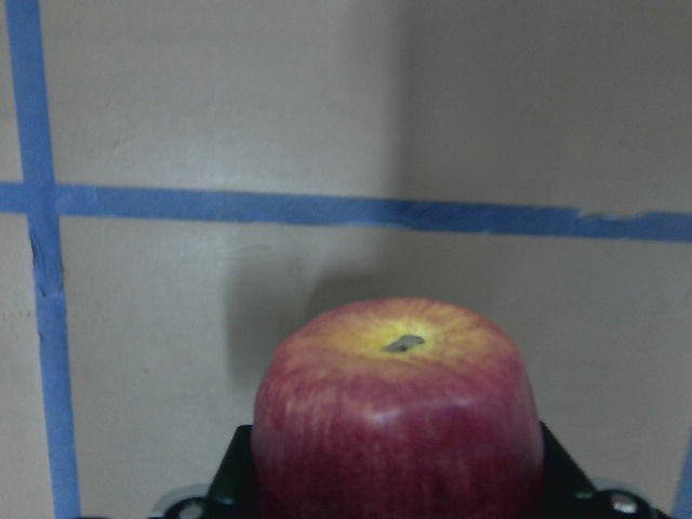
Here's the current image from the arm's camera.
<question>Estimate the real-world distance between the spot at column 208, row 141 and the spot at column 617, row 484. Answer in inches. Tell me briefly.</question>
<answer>That's roughly 7.6 in.</answer>
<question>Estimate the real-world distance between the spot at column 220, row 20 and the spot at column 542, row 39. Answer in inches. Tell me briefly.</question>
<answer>That's roughly 3.7 in.</answer>
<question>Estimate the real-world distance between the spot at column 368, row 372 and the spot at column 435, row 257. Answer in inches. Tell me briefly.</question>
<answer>That's roughly 2.1 in.</answer>
